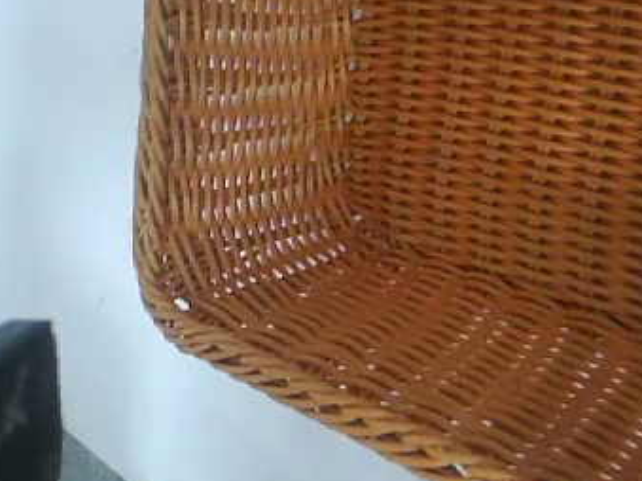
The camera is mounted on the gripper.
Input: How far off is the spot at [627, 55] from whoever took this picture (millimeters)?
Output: about 301 millimeters
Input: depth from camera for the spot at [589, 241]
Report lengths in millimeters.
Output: about 320 millimeters
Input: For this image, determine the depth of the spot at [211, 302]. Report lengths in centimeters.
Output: about 37.2 centimeters
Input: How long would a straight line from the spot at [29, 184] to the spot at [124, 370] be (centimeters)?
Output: about 13.8 centimeters
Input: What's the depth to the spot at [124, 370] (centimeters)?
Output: about 56.1 centimeters
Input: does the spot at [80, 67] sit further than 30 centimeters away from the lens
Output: yes
